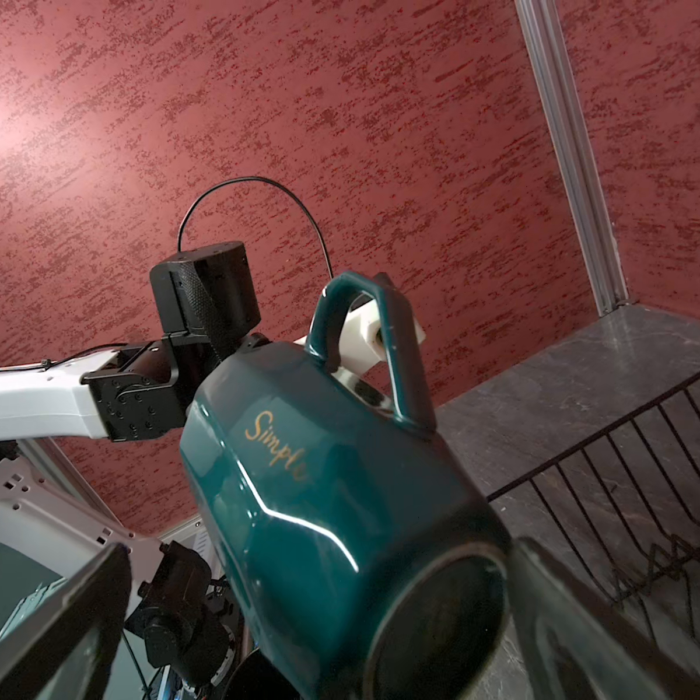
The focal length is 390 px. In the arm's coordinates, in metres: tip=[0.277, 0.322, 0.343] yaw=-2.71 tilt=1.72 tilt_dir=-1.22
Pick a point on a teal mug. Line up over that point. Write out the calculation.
Teal mug: pixel (360, 538)
Spot straight below the gripper: (308, 564)
Gap right in the image ≈ 0.015 m
Gap up in the image ≈ -0.005 m (measured in the arm's xy plane; from this camera angle, the point appears above the landing spot)
Image right, in the arm's axes = (cos(yaw), sin(yaw)) = (cos(-2.71), sin(-2.71)) = (-0.908, -0.418)
Image up, in the arm's axes = (-sin(yaw), cos(yaw)) = (0.418, -0.908)
Move = gap right * image right + gap up * image up = 0.015 * (-0.908, -0.418) + (-0.005) * (0.418, -0.908) = (-0.016, -0.002) m
Target = tip + move = (0.277, 0.322) + (-0.016, -0.002) = (0.261, 0.320) m
Length of the move = sqrt((-0.016)^2 + (-0.002)^2) = 0.016 m
Lined up already (within 0.02 m)? 0.016 < 0.02, so yes
